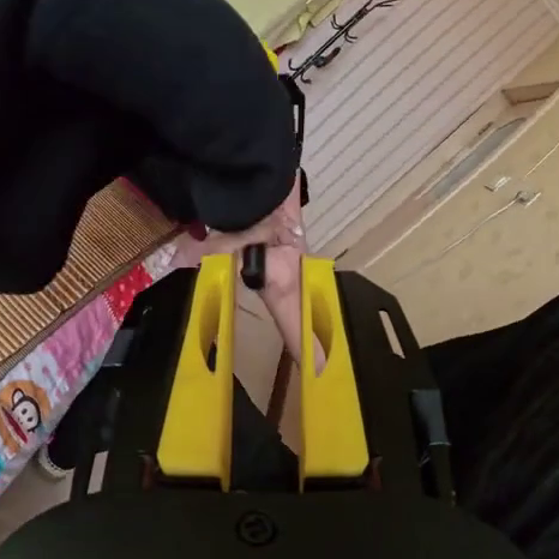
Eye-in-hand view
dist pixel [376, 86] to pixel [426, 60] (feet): 1.6
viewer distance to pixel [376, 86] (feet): 7.6
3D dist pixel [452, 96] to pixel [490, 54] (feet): 1.7
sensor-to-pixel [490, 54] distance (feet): 6.8
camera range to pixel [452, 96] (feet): 7.5
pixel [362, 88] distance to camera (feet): 7.6
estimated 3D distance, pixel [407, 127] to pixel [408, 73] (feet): 1.4
